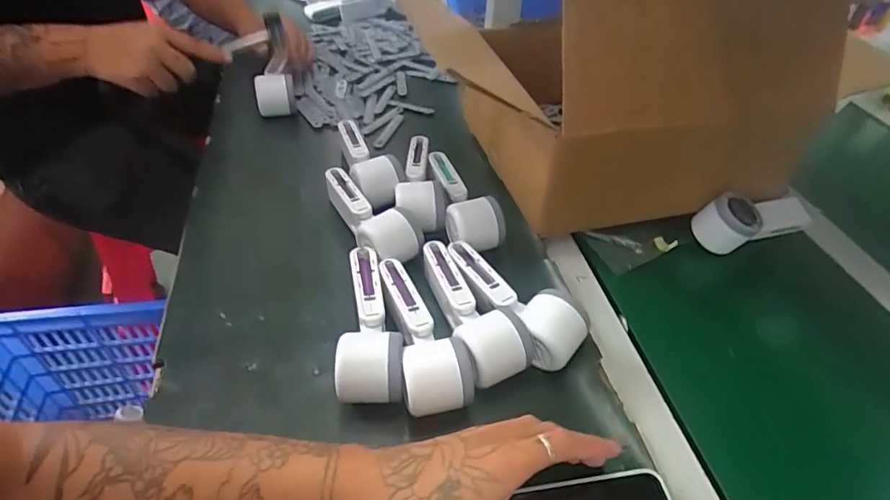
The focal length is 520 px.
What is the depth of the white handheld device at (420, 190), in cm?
64.3
